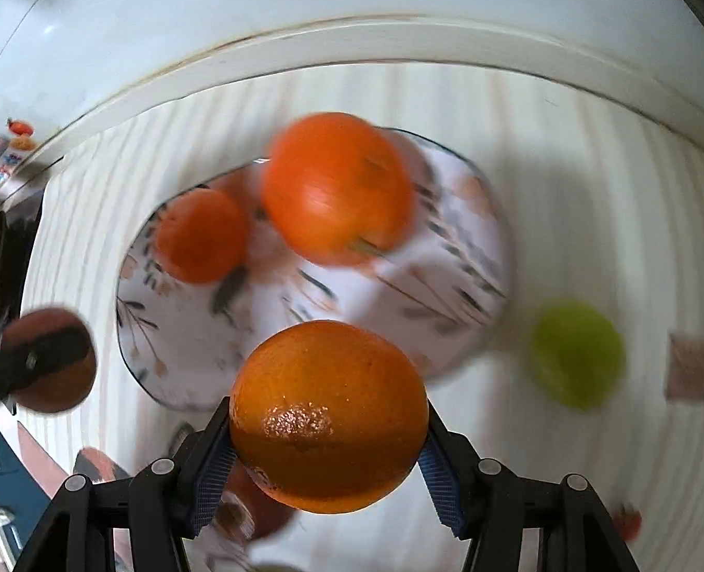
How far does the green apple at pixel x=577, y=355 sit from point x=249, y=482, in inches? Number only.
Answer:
7.2
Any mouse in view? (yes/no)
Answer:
no
